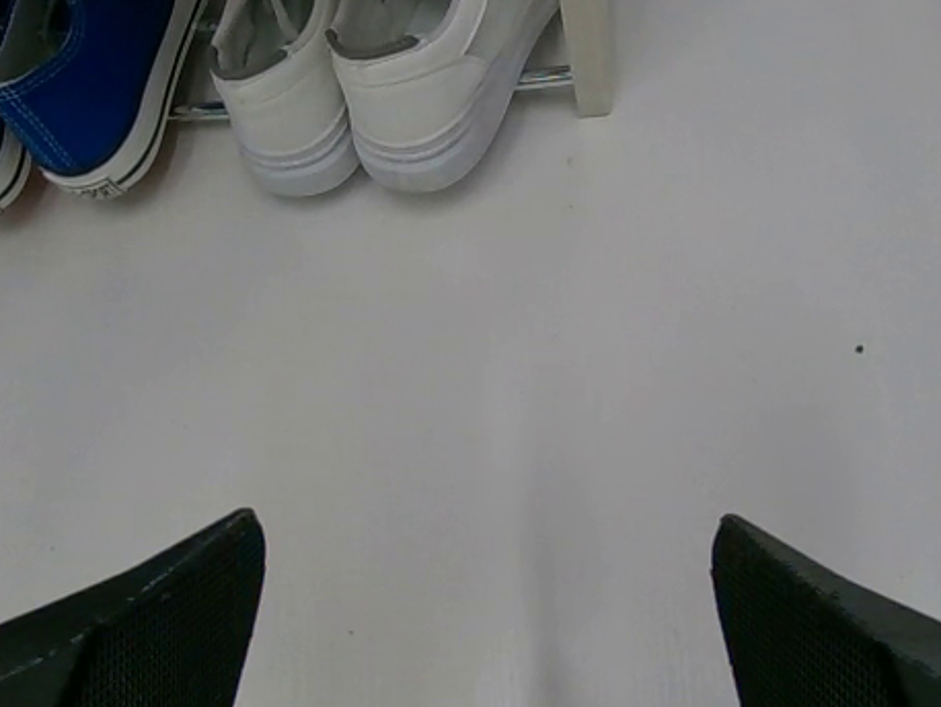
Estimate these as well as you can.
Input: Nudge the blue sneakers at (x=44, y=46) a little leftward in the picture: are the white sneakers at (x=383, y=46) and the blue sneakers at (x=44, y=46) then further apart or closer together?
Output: further apart
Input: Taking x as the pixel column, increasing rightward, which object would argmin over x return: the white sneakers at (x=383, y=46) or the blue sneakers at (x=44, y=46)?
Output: the blue sneakers
